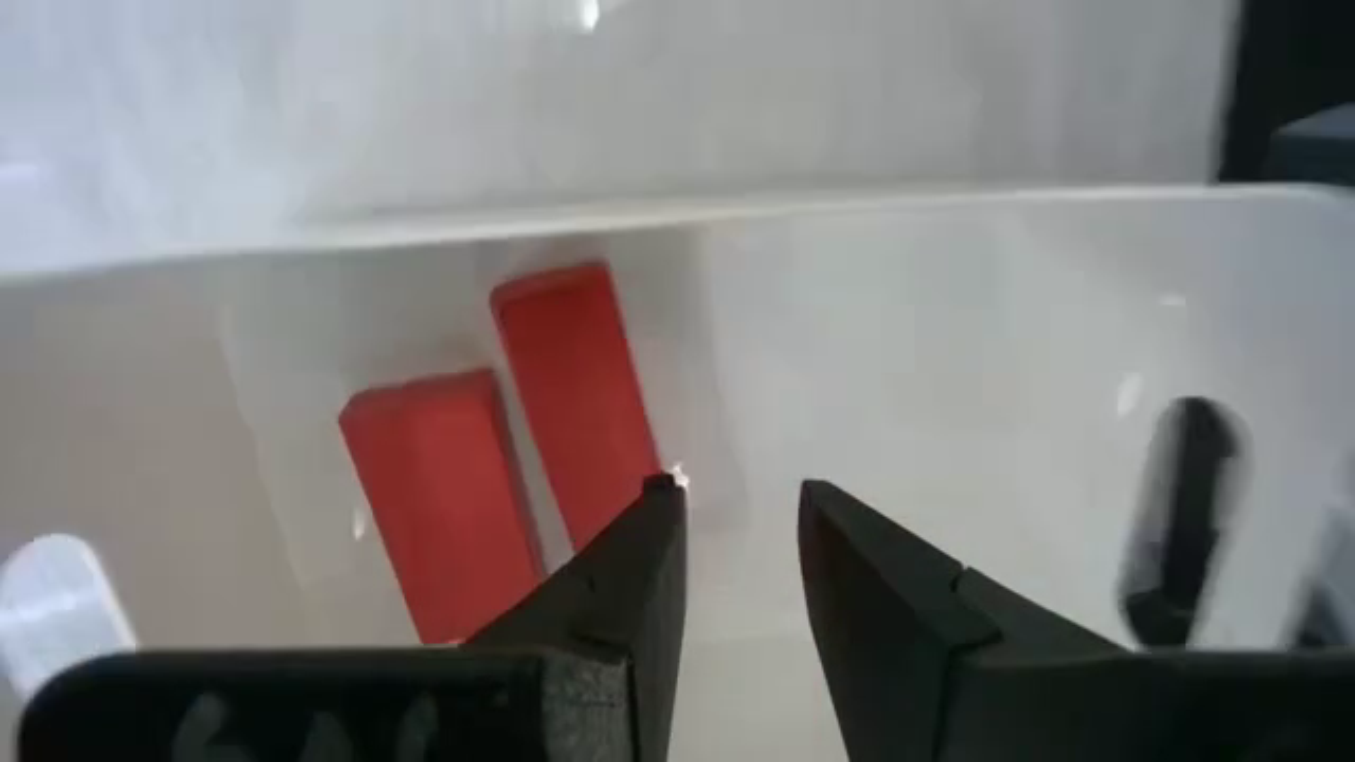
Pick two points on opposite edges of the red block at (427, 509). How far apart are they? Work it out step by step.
Physical size ≈ 3.1 cm
Edges: (379, 526), (517, 480)
Size in pixels = √((517 − 379)² + (526 − 480)²) = 145 px
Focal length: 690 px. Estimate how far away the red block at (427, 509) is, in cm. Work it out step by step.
Depth = focal length × physical size ÷ size in pixels = 690 × 3.1 ÷ 145 = 14.8 cm
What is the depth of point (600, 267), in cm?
15.0
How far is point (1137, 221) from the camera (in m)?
0.18
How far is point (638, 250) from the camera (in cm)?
15.8
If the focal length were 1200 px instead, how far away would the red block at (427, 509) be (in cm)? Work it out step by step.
Depth = focal length × physical size ÷ size in pixels = 1200 × 3.1 ÷ 145 = 25.7 cm
